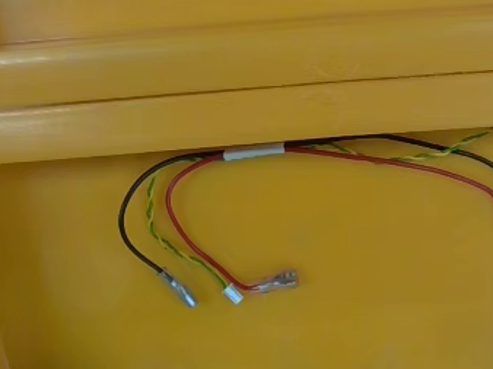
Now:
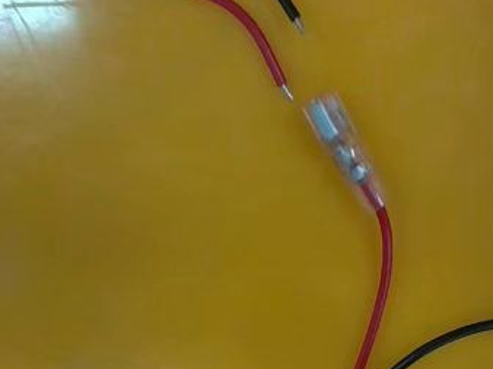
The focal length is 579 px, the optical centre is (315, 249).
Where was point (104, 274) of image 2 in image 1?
[415, 305]
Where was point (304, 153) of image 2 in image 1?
out of view
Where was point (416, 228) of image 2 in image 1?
out of view
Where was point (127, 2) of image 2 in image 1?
[444, 189]
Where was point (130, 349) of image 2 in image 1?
[422, 338]
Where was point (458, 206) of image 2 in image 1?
out of view
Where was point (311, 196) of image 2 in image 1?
out of view
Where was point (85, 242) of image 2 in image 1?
[408, 291]
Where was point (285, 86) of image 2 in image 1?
out of view
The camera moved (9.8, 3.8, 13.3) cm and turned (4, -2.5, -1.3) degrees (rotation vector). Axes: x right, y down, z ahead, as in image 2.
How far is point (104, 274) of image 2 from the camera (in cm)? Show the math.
Match in image 1: (415, 305)
Lens distortion: small
With the camera's turn undone = (415, 305) rotated by (-4, 2.5, 1.3) degrees = (441, 349)
Parallax in x = 441 - 104 = 337 px
Pixels from centre = 441 - 315 = 126 px
Depth = (focal length × move right - pixels from centre × move ahead) / parallax = (579 × 9.8 - 126 × 13.3) / 337 = (5674.2 - 1675.8) / 337 = 3998.4 / 337 = 11.9 cm
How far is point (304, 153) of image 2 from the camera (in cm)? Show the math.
Match in image 1: out of view, so can't triangulate
Depth by eye ≈ 11.0 cm
